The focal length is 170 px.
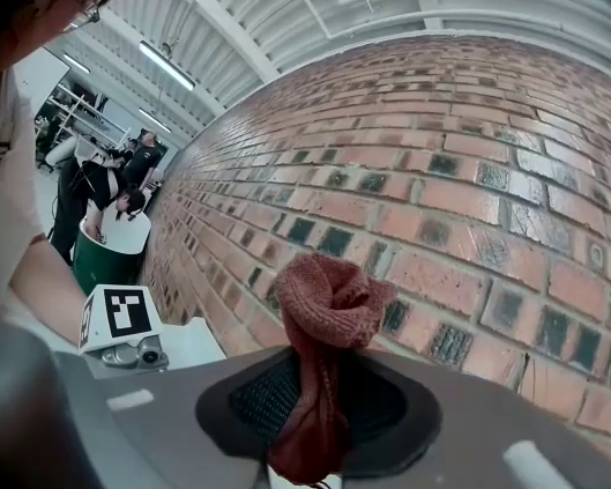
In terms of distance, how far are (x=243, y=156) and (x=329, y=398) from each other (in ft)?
2.61

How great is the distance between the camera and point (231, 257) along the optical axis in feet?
1.36

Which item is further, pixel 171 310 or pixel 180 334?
pixel 171 310

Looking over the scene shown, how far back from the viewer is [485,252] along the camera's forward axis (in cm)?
14.6

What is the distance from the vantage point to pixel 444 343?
0.14 metres

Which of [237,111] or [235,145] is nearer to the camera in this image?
[235,145]

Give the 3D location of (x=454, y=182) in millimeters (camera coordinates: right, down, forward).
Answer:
(216, -98, 199)

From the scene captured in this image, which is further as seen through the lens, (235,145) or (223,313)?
(235,145)

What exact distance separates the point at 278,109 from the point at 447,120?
2.522ft

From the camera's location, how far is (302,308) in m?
0.08

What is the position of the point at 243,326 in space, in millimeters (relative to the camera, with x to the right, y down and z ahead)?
(-122, 154, 308)

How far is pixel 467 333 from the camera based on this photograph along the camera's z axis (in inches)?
5.02

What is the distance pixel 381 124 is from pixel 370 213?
0.795ft

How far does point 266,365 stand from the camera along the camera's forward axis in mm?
73

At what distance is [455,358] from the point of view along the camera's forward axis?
0.12 meters

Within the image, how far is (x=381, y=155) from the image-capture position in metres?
0.29

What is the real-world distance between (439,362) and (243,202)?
0.54 metres
